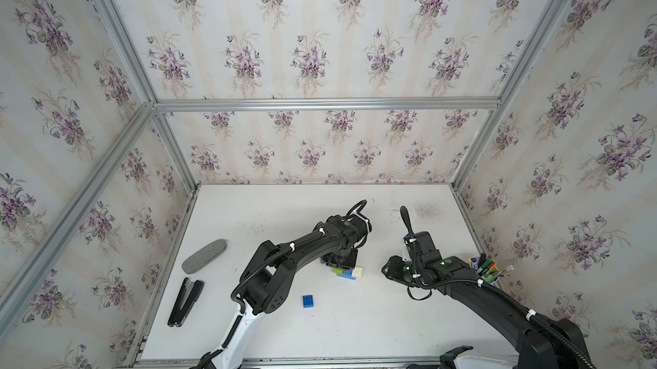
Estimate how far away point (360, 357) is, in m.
0.80
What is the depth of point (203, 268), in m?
0.95
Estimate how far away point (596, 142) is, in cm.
67.6
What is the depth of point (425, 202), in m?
1.16
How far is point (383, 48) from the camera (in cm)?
87.0
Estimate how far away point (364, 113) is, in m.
1.03
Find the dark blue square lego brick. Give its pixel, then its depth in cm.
(308, 299), 87.7 cm
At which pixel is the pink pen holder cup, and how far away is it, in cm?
(487, 270), 84.8 cm
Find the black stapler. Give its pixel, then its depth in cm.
(191, 291), 88.0 cm
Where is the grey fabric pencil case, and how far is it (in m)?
(200, 258), 0.946 m
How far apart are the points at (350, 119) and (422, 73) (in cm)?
27.6
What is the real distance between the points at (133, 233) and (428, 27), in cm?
109.8
